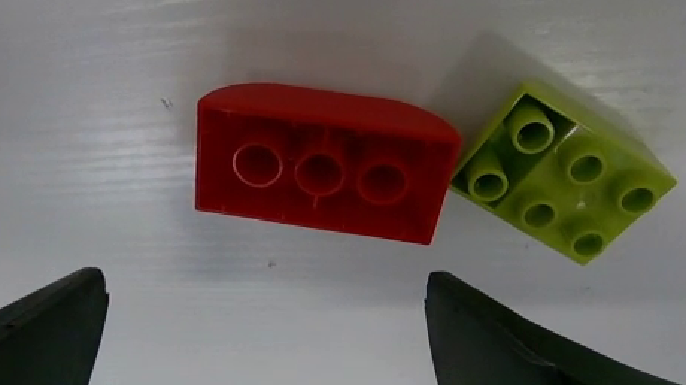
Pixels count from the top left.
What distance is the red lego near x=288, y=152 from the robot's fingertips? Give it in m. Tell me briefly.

About 0.033 m from the red lego near x=288, y=152.

